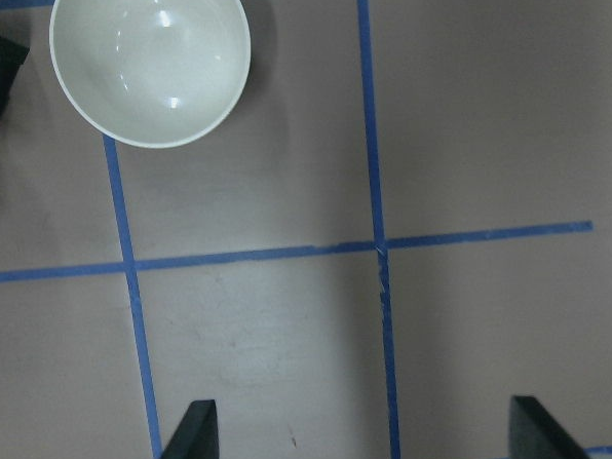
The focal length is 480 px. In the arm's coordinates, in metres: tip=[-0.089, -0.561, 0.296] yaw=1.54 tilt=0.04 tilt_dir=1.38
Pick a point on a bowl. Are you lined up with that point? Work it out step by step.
Bowl: pixel (150, 61)
Where the gripper would land: (326, 260)
Error right in the image ≈ -0.152 m
Error up in the image ≈ 0.186 m
Image right, in the arm's axes = (cos(yaw), sin(yaw)) = (cos(1.54), sin(1.54)) = (0.031, 1.000)
Image up, in the arm's axes = (-sin(yaw), cos(yaw)) = (-1.000, 0.031)
Move = error right × image right + error up × image up = -0.152 × (0.031, 1.000) + 0.186 × (-1.000, 0.031) = (-0.191, -0.146) m
Goal = tip + move = (-0.089, -0.561) + (-0.191, -0.146) = (-0.280, -0.707) m
Length of the move = √((-0.191)² + (-0.146)²) = 0.240 m
Lined up (within 0.02 m)? 0.240 ≥ 0.02, so no
